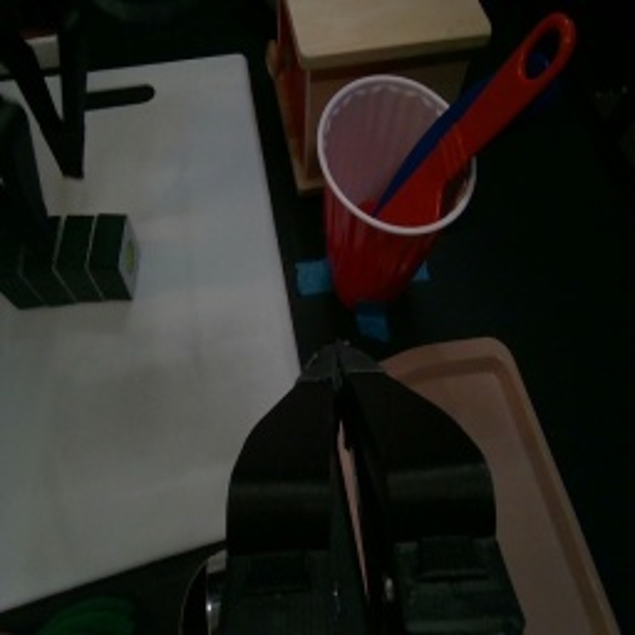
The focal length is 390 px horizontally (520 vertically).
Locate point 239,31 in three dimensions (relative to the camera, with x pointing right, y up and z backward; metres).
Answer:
(-0.093, 0.247, -0.448)

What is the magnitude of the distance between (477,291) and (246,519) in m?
0.317

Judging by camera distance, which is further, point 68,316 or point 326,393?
point 68,316

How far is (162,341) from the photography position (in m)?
0.300

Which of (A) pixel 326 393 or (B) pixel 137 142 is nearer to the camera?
(A) pixel 326 393

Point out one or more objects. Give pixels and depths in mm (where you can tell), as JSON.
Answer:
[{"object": "tan tray", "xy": [509, 475], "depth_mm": 286}, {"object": "red cup", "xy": [390, 177]}]

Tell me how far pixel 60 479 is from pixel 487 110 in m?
0.316

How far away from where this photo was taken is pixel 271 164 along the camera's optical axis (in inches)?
15.05

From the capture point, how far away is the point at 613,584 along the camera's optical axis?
0.262m

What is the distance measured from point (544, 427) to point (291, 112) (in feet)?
0.986

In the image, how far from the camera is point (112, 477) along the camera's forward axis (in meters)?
0.261

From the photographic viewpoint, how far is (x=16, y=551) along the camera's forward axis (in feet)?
0.790

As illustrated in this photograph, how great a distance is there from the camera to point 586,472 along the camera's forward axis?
11.41 inches

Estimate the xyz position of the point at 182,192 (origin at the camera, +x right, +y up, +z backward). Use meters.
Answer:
(-0.125, 0.084, -0.353)

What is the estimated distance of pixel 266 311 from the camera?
0.316 meters

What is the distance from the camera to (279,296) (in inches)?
12.69

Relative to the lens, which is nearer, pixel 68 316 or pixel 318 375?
pixel 318 375

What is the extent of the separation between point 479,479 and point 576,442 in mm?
286
